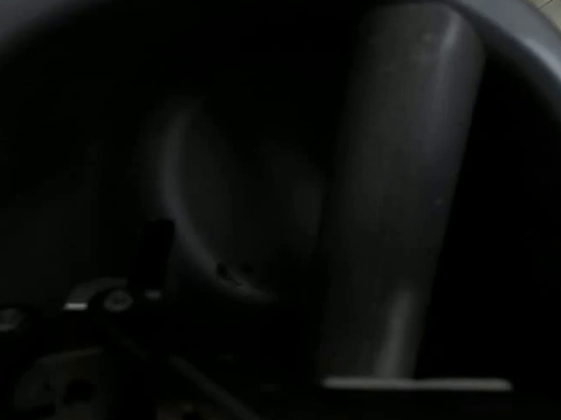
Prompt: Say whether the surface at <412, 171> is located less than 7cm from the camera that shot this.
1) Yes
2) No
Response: 2

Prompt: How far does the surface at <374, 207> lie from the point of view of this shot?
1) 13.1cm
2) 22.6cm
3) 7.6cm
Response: 1

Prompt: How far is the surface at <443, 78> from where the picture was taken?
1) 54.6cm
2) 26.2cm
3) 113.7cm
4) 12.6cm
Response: 4

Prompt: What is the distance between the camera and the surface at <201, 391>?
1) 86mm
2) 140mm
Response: 1

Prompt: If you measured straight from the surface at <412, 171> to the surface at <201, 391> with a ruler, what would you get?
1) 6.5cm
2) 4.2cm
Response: 1

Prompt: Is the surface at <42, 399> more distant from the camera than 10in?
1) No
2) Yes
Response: 1

